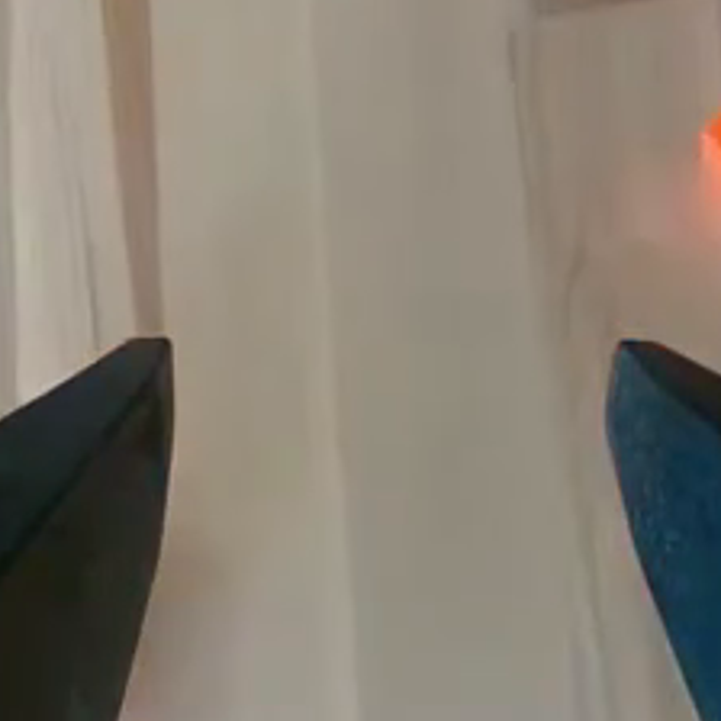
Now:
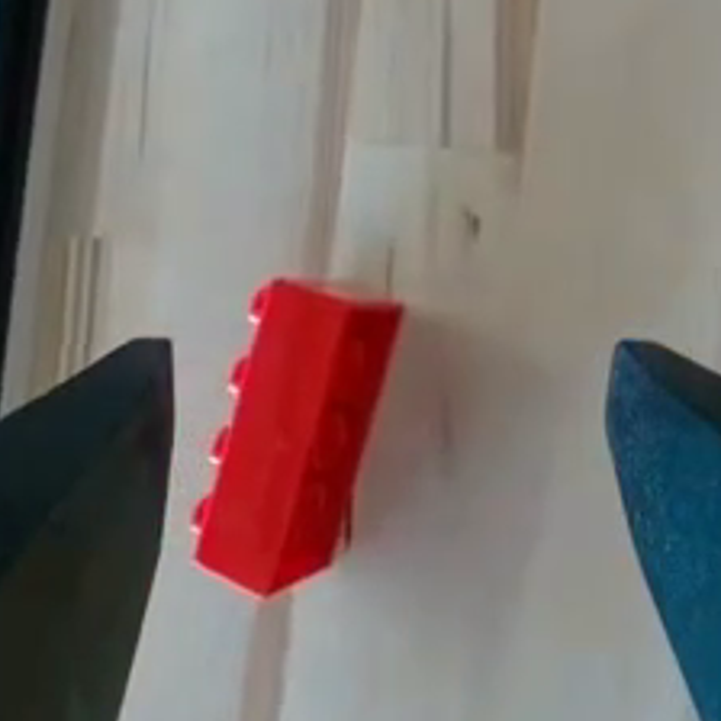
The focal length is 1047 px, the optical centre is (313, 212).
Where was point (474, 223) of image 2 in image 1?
hidden
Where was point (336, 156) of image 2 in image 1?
[13, 381]
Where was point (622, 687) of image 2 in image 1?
out of view
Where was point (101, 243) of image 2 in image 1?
out of view
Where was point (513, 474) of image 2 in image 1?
[202, 657]
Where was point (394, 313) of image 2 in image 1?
hidden
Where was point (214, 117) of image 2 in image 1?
out of view
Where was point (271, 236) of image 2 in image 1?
out of view
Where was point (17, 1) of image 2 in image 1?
out of view
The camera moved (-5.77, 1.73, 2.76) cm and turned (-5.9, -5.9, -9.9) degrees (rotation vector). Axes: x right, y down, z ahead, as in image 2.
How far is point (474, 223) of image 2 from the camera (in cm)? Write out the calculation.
Same point in image 1: hidden, so can't triangulate
Depth ≈ 22.9 cm
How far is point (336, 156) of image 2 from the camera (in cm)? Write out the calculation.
Same point in image 1: (13, 381)
Lens distortion: small
With the camera's turn undone = (13, 381) rotated by (5.9, 5.9, 9.9) degrees = (114, 226)
Shift in x = 114 − 336 = -222 px
Pixels from centre = 114 − 313 = -199 px
Depth = (focal length × move right − pixels from centre × move ahead) ÷ shift = (1047 × (-5.77) − (-199) × 2.76) ÷ (-222) = (-6041.19 − (-549.24)) ÷ (-222) = -5491.95 ÷ (-222) = 24.7 cm
